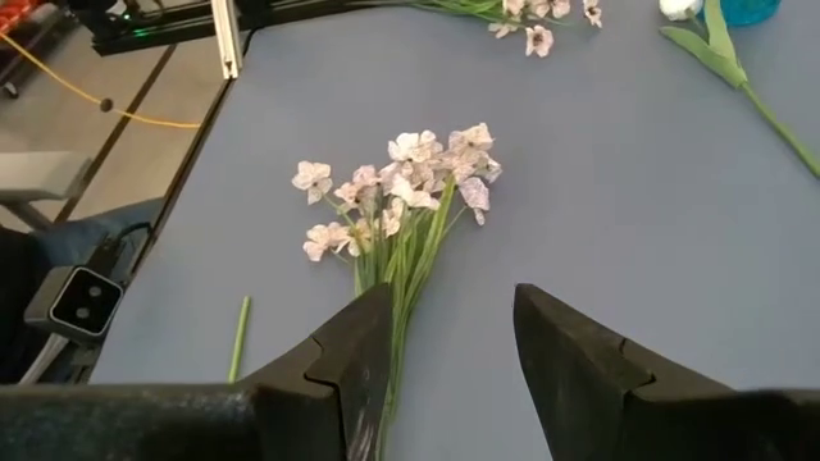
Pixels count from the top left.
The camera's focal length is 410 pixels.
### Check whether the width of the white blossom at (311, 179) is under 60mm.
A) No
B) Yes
B

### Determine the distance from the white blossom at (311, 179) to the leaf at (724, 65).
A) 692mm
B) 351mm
B

